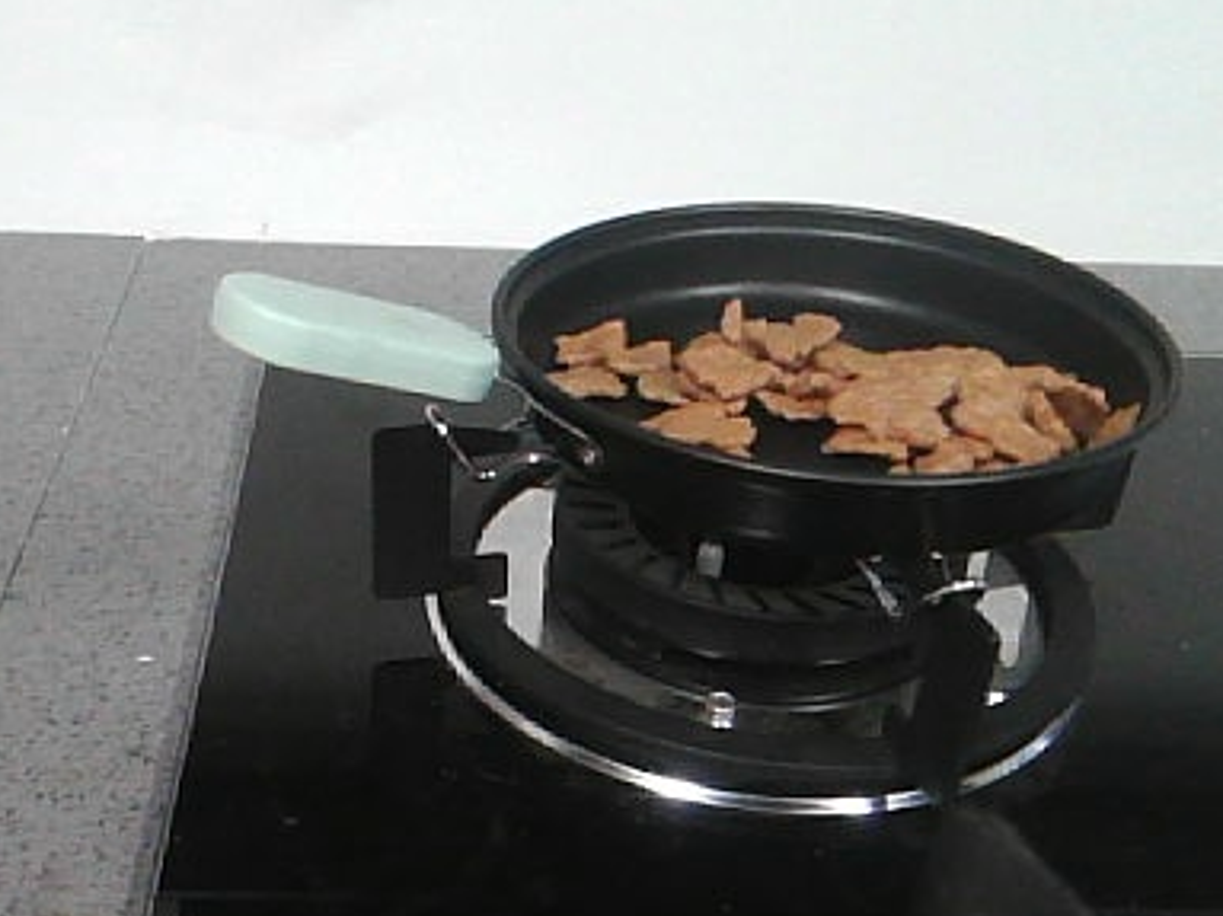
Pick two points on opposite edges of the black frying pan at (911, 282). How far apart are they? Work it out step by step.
Actual size ≈ 20.7 cm
Opposite edges: (219, 300), (1160, 420)
Size in the image = √((1160 − 219)² + (420 − 300)²) = 949 px
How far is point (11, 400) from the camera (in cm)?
53.8
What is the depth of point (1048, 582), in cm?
43.2
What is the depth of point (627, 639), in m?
0.40
